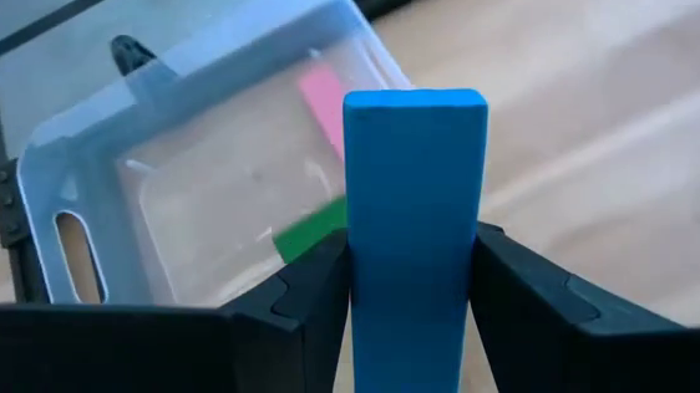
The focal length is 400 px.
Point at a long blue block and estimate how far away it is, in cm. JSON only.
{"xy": [416, 131], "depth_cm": 8.0}
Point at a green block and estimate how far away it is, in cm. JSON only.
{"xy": [294, 241], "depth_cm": 23.8}
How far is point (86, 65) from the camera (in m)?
1.39
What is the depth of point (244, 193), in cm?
27.5
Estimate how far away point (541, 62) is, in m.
0.26
